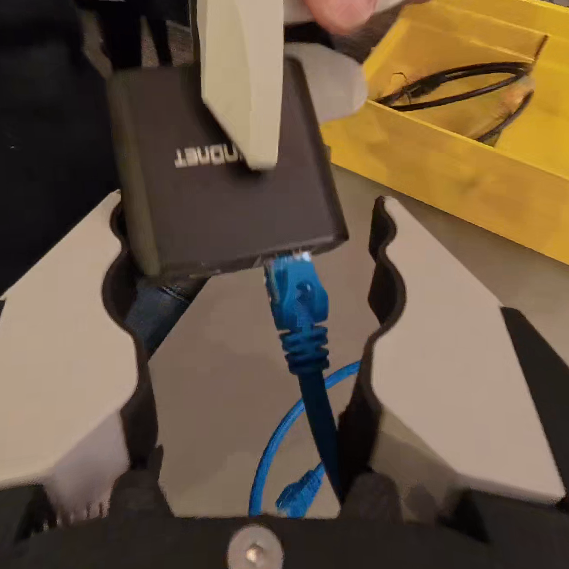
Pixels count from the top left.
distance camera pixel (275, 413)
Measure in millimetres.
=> 361
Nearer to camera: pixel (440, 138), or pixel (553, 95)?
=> pixel (440, 138)
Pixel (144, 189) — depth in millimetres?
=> 104
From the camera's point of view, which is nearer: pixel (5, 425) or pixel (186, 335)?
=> pixel (5, 425)
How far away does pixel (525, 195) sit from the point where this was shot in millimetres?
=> 372
